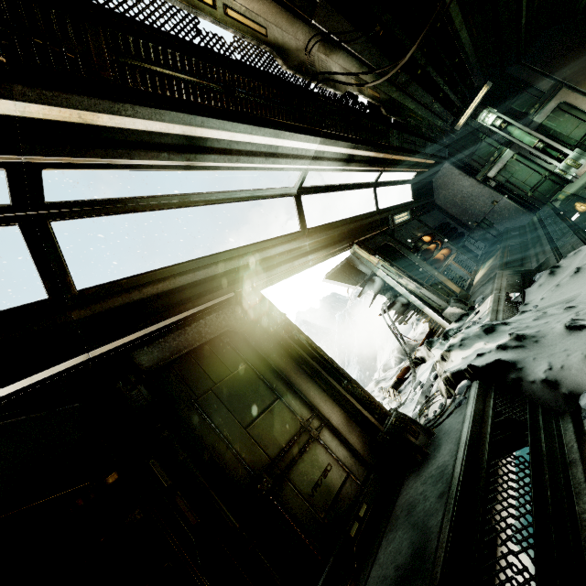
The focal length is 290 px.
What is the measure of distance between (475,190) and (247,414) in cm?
1360

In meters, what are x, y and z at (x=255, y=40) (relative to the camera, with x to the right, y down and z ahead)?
(-0.40, -2.73, 3.17)

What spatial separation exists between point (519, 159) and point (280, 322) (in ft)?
42.3

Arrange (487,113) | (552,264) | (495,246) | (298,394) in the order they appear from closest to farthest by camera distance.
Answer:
1. (298,394)
2. (552,264)
3. (495,246)
4. (487,113)

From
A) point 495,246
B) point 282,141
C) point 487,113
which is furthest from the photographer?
point 487,113

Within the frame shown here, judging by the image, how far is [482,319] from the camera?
4770 millimetres

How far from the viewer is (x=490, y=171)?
1182 cm

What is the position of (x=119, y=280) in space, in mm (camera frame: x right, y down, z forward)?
(-1619, -115, 2734)

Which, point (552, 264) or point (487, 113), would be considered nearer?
point (552, 264)

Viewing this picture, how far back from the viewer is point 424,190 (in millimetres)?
11859

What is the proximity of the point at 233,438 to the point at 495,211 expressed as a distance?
45.4ft

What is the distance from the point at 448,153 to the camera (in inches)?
491

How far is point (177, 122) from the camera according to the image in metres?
2.61

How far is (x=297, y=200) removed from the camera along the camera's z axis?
16.3 feet

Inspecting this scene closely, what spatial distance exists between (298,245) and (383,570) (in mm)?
4036

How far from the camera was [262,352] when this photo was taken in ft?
11.1

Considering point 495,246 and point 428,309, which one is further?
point 495,246

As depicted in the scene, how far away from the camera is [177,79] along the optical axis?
8.25 feet

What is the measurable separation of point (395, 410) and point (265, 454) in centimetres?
155

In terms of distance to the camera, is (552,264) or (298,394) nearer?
(298,394)

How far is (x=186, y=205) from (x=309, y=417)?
8.80 feet

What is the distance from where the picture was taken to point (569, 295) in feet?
12.6

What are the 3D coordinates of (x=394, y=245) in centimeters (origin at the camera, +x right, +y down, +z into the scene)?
(259, -121, 751)
